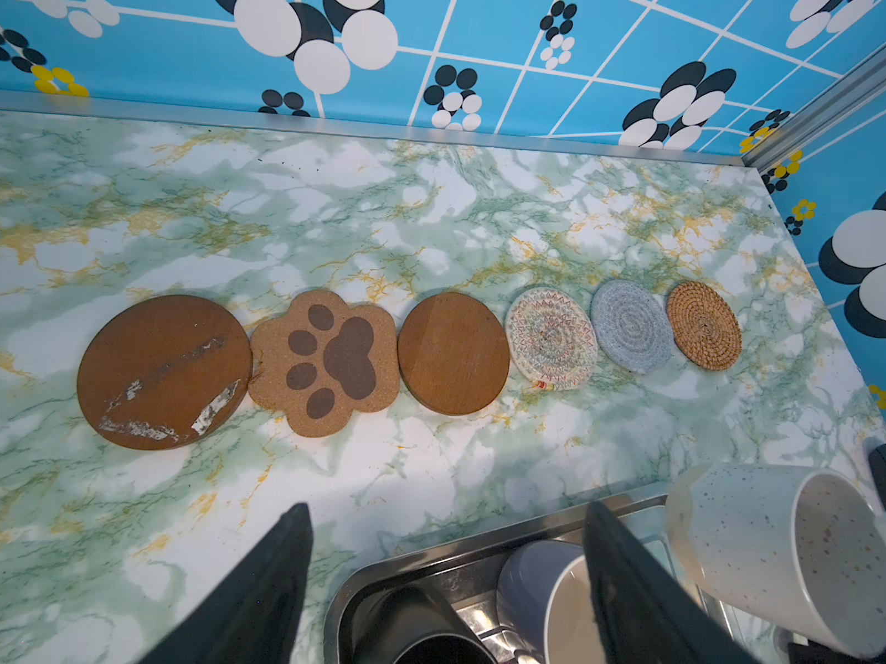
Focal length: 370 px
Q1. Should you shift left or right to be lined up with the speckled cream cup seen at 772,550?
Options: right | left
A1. right

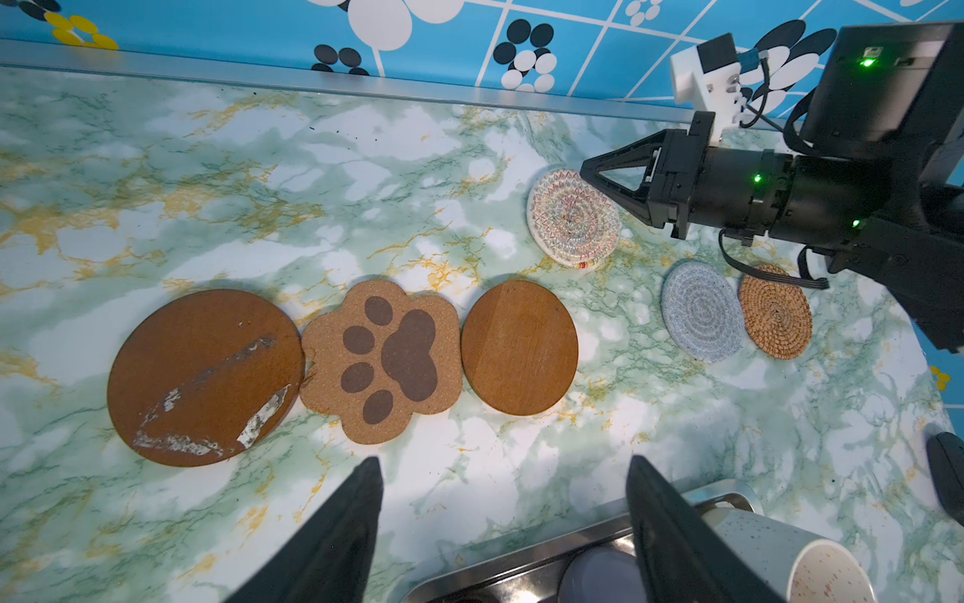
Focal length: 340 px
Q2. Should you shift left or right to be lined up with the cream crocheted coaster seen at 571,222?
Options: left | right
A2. right

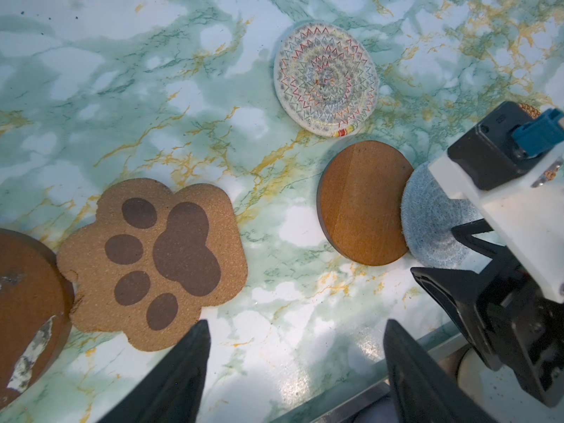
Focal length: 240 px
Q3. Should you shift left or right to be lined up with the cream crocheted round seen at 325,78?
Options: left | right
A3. right

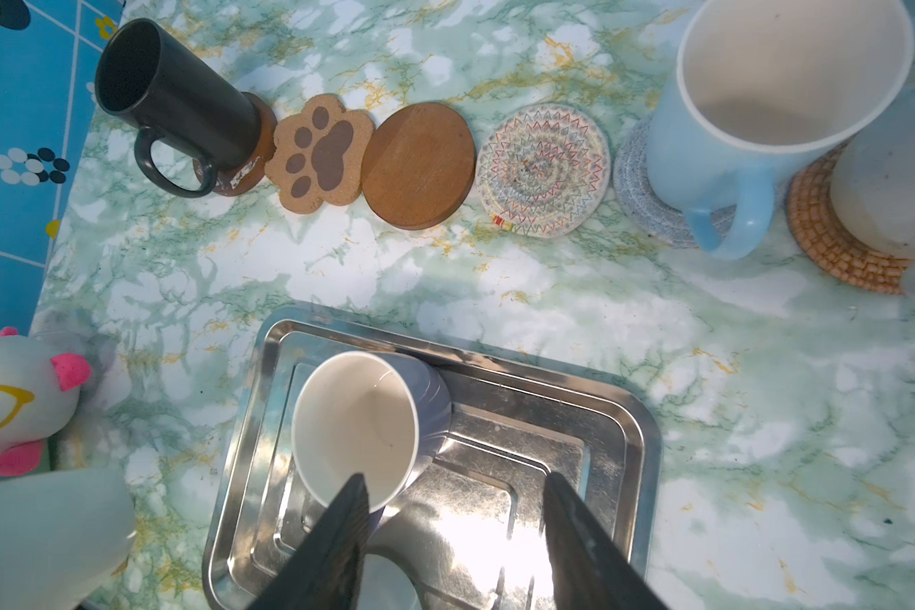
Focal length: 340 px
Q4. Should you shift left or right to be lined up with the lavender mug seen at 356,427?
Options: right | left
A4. left

